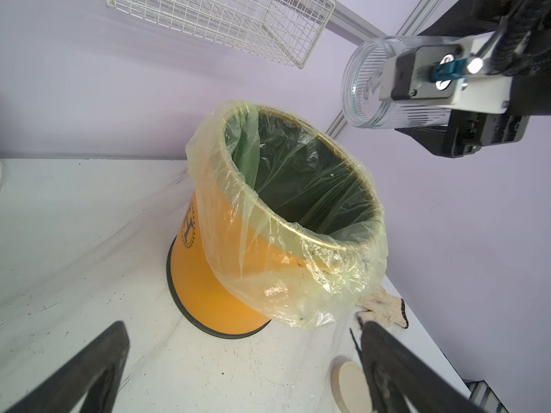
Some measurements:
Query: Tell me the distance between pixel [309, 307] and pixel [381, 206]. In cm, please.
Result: Best guess: 16.3 centimetres.
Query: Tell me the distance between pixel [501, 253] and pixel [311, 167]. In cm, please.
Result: Best guess: 49.8 centimetres.
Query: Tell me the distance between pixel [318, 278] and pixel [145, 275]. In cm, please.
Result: Best guess: 30.0 centimetres.
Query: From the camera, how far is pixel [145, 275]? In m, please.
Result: About 0.364 metres from the camera.
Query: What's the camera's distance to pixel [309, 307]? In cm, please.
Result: Roughly 21.9 centimetres from the viewpoint.
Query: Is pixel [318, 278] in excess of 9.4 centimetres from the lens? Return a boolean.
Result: True
